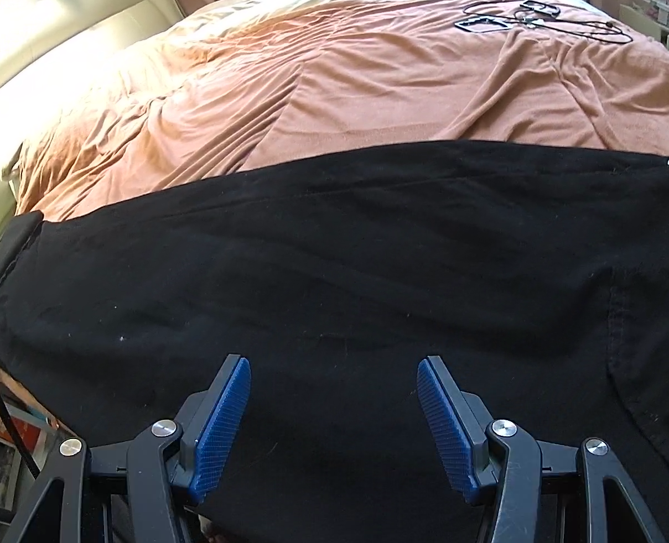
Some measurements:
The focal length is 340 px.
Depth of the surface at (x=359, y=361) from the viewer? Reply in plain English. From the viewpoint of this photo, the surface at (x=359, y=361) is 0.157 meters away.
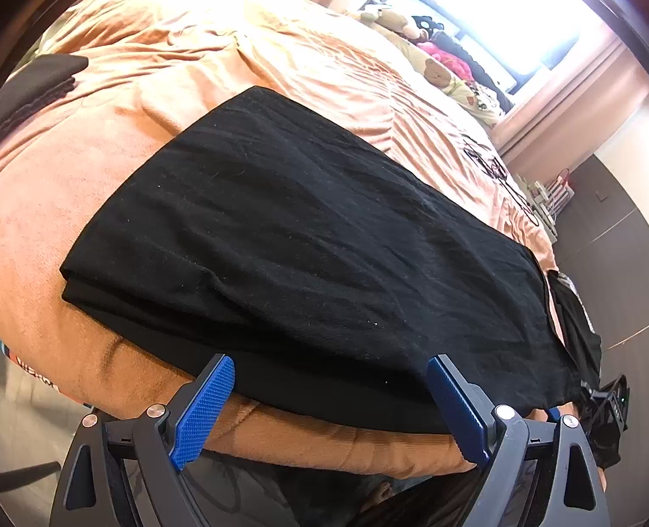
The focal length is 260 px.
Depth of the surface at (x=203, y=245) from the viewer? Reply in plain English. From the viewpoint of this photo, the surface at (x=203, y=245) is 0.145 meters away.
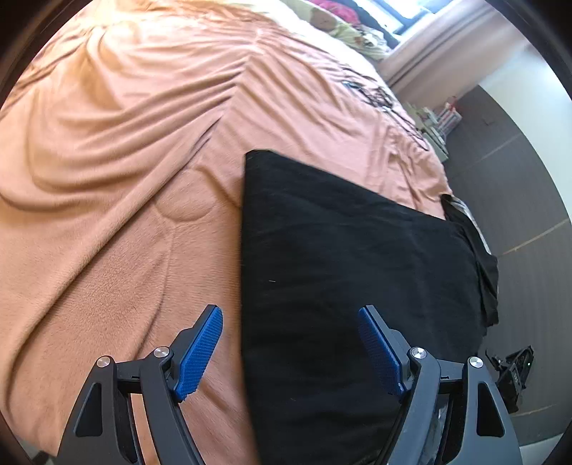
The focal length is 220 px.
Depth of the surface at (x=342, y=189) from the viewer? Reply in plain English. From the viewpoint of this photo, the surface at (x=342, y=189) is 0.219 meters away.
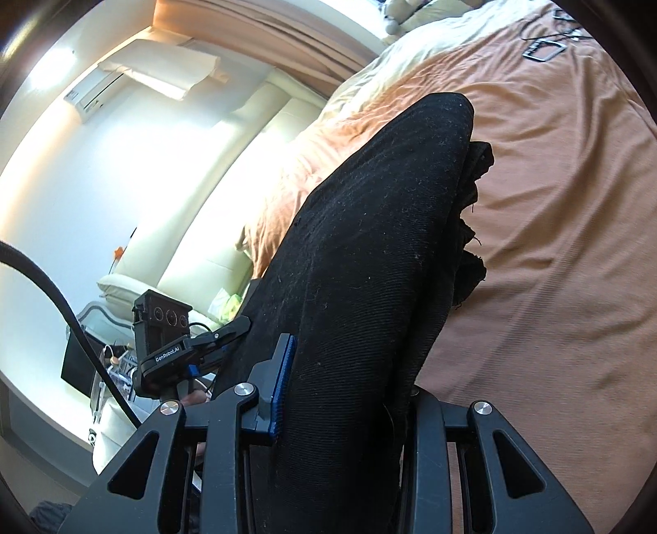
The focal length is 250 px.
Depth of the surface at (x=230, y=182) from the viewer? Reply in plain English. From the viewpoint of this photo, the surface at (x=230, y=182) is 1.232 meters away.
